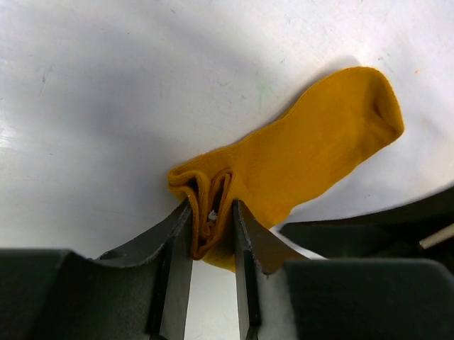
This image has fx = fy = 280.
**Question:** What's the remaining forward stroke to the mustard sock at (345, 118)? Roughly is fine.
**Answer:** The mustard sock at (345, 118): 73 mm.

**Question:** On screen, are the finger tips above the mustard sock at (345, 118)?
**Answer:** No.

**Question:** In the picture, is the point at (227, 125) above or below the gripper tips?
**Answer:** The point at (227, 125) appears above the gripper tips in the picture.

